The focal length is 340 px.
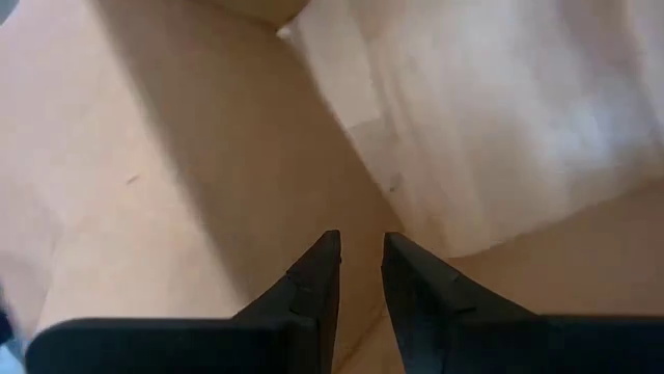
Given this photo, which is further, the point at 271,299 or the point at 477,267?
the point at 477,267

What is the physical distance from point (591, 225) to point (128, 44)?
233 millimetres

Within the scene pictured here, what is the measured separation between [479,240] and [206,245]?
0.168 m

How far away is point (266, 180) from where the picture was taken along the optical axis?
161 millimetres

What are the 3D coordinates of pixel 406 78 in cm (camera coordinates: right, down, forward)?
(5.0, -7.2, 22.2)

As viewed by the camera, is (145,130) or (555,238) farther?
(555,238)

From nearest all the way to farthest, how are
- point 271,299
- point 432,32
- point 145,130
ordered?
point 271,299 → point 145,130 → point 432,32

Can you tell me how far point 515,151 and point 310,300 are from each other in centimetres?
18.1

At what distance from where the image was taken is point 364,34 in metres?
0.231

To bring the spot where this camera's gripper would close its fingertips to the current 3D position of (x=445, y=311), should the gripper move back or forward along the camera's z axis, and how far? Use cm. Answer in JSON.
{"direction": "back", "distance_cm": 4.9}

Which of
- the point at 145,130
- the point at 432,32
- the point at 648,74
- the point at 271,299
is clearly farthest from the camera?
the point at 432,32

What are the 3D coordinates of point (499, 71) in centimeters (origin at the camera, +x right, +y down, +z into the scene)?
(9.9, -6.8, 19.5)

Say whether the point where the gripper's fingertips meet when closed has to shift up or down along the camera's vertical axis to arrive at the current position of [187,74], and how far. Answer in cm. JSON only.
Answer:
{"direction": "up", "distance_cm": 7.1}

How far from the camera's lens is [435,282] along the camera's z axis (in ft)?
0.230

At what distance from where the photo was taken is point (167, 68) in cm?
14.8

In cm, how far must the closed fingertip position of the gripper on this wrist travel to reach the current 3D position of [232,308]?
5.3

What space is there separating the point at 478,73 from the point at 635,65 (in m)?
0.072

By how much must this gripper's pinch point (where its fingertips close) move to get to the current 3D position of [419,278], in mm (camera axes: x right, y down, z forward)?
(9, 1, -37)

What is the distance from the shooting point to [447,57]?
20.8cm

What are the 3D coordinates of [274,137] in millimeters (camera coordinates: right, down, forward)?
(-30, -27, 183)

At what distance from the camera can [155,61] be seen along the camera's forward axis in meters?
0.144

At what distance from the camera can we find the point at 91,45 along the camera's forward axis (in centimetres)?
13.3

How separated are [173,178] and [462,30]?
0.183m

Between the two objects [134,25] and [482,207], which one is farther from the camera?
[482,207]

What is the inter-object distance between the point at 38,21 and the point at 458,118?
218 millimetres

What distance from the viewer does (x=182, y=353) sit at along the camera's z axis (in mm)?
35

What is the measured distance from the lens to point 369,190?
0.231 metres
